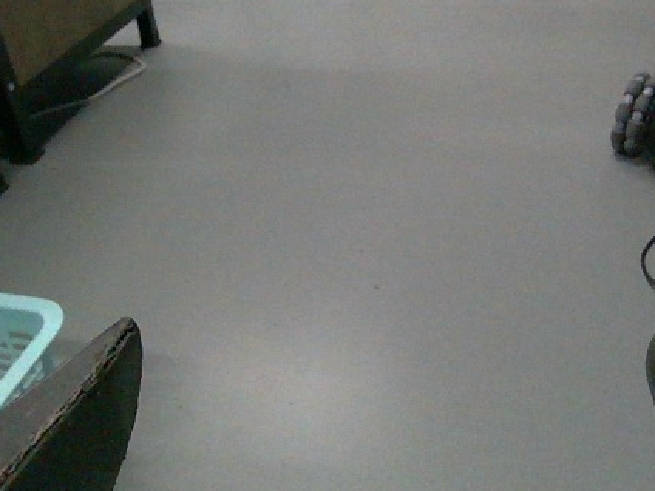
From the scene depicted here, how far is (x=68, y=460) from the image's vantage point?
0.08 m

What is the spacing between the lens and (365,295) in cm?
88.9

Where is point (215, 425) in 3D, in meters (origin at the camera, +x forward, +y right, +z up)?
(0.725, -0.129, -0.207)

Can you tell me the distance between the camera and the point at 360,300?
34.66 inches

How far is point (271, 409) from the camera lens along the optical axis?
0.74 metres

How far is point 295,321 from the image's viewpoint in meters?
0.85

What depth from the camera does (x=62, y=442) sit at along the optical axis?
7.8cm

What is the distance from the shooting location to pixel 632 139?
43.88 inches

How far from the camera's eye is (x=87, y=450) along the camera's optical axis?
8.4 cm

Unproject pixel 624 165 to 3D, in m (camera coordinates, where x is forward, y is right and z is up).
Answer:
(1.161, 0.574, 0.154)

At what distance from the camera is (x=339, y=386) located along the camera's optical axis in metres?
0.76

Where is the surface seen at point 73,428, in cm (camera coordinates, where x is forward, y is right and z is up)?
(8.0, -3.2, -2.3)
